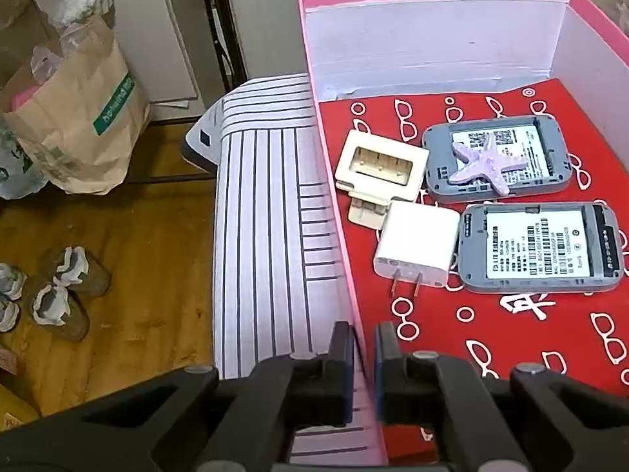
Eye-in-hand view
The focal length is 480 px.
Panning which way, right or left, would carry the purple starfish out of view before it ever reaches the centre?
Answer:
left
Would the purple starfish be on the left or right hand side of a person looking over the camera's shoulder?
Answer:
right
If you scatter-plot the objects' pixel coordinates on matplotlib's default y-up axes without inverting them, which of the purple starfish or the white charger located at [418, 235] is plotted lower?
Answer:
the purple starfish
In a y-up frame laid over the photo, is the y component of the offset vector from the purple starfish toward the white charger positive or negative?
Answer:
negative
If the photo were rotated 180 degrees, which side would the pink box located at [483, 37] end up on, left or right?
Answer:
left
